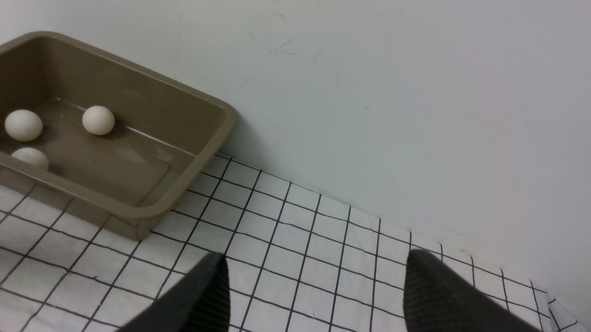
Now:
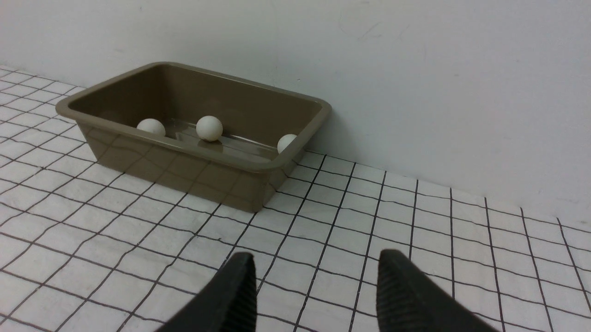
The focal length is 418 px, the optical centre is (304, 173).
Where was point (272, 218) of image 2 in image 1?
[159, 247]
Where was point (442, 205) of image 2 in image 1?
[338, 229]
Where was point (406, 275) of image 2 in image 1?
on the gripper
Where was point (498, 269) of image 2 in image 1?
[375, 308]
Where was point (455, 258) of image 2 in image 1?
[338, 295]
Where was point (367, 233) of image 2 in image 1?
[258, 266]
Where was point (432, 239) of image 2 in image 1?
[321, 272]
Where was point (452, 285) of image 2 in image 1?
[329, 328]
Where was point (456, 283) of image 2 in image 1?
[333, 326]
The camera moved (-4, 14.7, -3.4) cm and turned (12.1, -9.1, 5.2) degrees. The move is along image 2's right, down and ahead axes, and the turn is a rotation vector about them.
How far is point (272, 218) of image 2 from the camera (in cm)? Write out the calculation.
Same point in image 1: (159, 247)
Lens distortion: small
Corrected for the turn = (159, 247) rotated by (-12.1, 9.1, -5.2) degrees = (235, 348)
Parallax in y = 348 - 218 = 130 px
Pixels from centre = 348 - 173 = 175 px
Depth = (focal length * move down - pixels from centre * move ahead) / parallax = (418 * 14.7 - 175 * (-3.4)) / 130 = (6144.6 - (-595)) / 130 = 6739.6 / 130 = 51.8 cm
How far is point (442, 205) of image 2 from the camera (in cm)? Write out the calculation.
Same point in image 1: (338, 229)
Lens distortion: small
Corrected for the turn = (338, 229) rotated by (-12.1, 9.1, -5.2) degrees = (420, 319)
Parallax in y = 319 - 205 = 114 px
Pixels from centre = 319 - 173 = 146 px
Depth = (focal length * move down - pixels from centre * move ahead) / parallax = (418 * 14.7 - 146 * (-3.4)) / 114 = (6144.6 - (-496.4)) / 114 = 6641 / 114 = 58.3 cm
